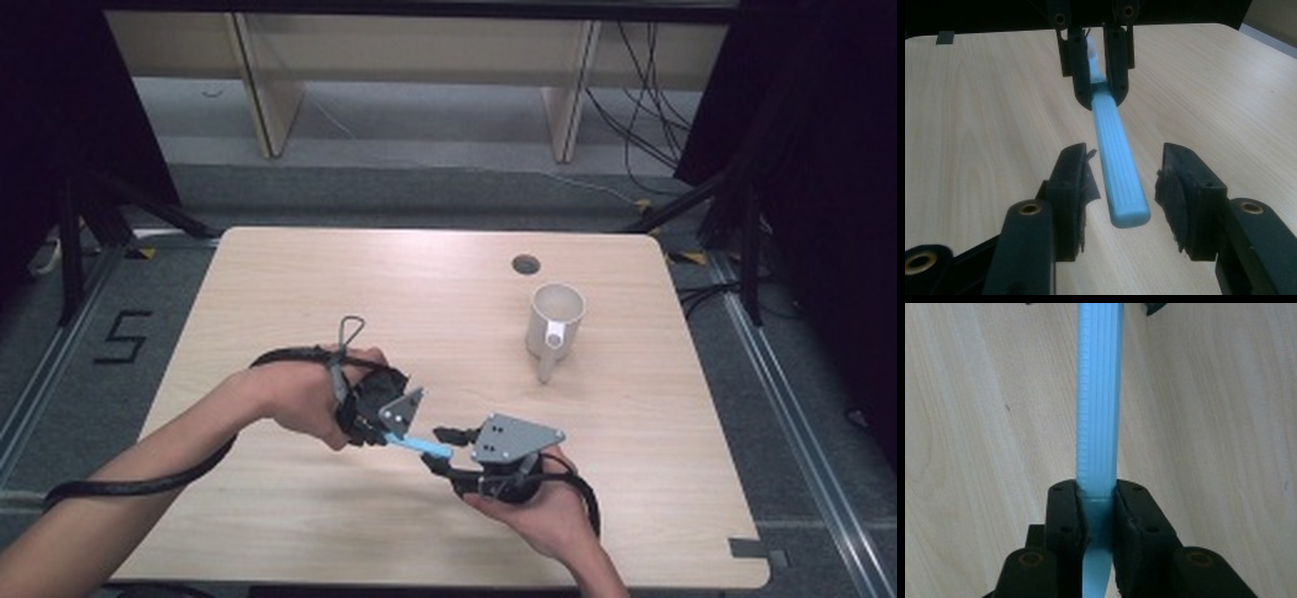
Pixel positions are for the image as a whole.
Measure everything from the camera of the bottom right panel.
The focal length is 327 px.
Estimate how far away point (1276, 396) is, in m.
0.165
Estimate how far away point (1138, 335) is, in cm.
17.1
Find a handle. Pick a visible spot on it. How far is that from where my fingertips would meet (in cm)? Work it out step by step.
Where the fingertips would meet: at (1096, 505), depth ≈ 11.4 cm
Handle: at (1098, 416), depth ≈ 8.0 cm
Forward = object depth - fingertip depth = 8.0 - 11.4 = -3.4 cm
Right of the fingertips ≈ -0.2 cm
Down from the fingertips ≈ -2.4 cm
Distance = √(forward² + right² + down²) = √((-3.4)² + (-0.2)² + (-2.4)²) = 4.2 cm
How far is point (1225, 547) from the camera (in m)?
0.179
